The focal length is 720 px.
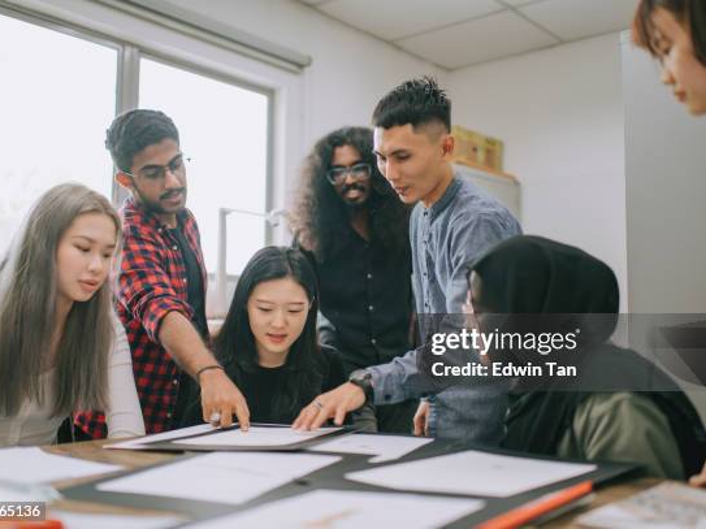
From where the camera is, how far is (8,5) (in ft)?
7.61

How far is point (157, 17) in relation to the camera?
262cm

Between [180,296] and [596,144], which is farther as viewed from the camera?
[596,144]

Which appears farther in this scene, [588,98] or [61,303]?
[588,98]

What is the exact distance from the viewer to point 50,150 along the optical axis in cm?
238

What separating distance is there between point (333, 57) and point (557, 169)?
1.25 m

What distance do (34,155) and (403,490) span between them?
211 centimetres

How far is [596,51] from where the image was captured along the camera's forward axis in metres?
3.51

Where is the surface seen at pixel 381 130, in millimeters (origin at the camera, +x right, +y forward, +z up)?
(51, 1283, 238)

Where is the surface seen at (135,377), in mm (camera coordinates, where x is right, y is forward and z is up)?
(-458, 1513, -238)

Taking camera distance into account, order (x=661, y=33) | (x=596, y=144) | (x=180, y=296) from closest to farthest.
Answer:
(x=661, y=33)
(x=180, y=296)
(x=596, y=144)

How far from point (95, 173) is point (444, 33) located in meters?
1.91

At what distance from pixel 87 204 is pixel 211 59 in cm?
166

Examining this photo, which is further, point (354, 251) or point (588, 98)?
point (588, 98)

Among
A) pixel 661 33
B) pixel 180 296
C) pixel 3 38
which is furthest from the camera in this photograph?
pixel 3 38

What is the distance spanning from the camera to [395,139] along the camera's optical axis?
126cm

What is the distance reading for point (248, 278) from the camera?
1538 millimetres

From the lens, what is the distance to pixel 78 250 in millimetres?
1319

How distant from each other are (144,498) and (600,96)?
335cm

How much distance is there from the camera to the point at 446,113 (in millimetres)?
1322

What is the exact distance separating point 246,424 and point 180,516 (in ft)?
1.74

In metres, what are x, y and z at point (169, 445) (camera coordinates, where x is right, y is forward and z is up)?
(-0.24, 0.92, -0.23)

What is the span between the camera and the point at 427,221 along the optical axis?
1.29 meters
